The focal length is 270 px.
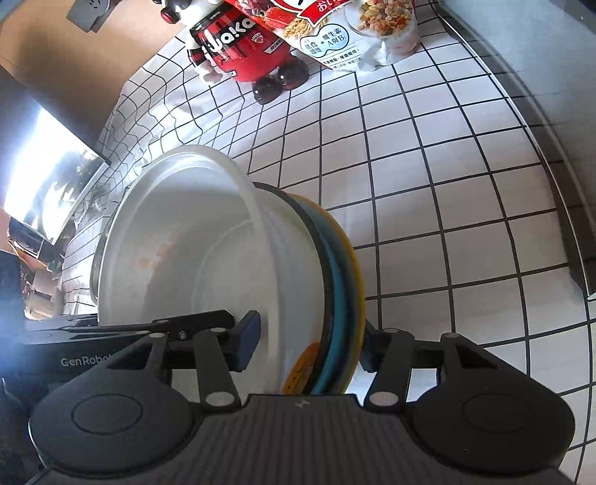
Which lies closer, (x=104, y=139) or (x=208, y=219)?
(x=208, y=219)

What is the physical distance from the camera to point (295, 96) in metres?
0.334

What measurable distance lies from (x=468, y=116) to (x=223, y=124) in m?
0.370

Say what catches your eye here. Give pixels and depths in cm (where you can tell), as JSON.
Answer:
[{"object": "white bowl", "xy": [186, 261], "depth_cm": 15.6}, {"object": "bright screen", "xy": [45, 179]}, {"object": "yellow plate", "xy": [356, 284]}]

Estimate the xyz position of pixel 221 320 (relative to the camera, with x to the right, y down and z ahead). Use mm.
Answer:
(-44, 37, 143)

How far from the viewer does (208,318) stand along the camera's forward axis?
0.141 m

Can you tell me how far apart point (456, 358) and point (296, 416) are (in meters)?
0.049

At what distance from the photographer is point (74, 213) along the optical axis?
63.3cm

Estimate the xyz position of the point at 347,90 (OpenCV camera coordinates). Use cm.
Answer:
(5.2, -18.8, 28.3)

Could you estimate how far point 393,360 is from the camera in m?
0.071

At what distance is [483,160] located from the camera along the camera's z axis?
16.8cm

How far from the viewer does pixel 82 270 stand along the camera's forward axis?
49.0cm

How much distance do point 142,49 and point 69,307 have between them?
0.666 m

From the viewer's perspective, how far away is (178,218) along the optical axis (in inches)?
5.65

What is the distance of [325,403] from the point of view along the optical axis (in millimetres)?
54

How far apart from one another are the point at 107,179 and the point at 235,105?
465mm

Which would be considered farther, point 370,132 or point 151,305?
point 370,132

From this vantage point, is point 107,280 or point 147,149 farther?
point 147,149
